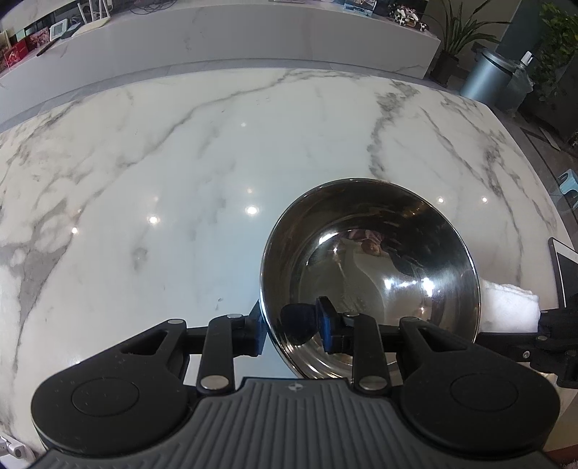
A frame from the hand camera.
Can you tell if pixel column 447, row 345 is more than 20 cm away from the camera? Nope
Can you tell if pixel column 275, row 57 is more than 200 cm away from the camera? Nope
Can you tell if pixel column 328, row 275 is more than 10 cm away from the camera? Yep
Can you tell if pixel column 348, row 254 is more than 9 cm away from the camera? Yep
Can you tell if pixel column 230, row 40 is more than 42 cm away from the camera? Yep
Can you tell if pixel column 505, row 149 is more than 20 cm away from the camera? Yep
